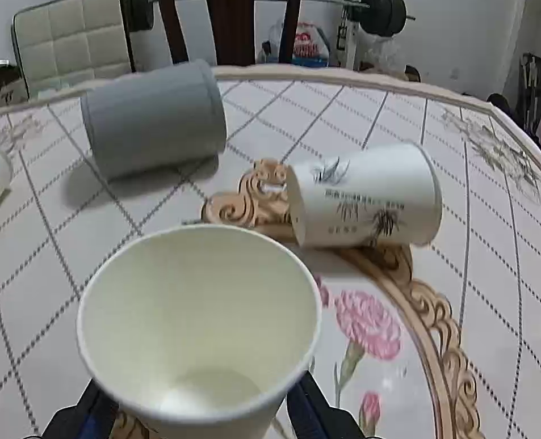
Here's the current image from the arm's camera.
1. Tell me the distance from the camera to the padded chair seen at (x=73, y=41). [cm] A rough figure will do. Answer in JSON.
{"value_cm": 91}
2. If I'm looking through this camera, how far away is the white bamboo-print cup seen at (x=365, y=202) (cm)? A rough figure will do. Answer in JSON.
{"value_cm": 17}
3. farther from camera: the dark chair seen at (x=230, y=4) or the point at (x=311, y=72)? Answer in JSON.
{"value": "dark chair seen at (x=230, y=4)"}
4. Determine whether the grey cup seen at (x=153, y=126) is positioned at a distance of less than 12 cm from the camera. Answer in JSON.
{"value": false}
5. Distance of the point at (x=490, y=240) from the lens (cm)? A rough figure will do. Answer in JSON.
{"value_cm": 23}
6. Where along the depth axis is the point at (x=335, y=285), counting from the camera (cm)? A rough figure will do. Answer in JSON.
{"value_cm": 18}
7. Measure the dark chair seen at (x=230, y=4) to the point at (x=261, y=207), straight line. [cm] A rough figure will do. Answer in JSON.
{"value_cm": 89}
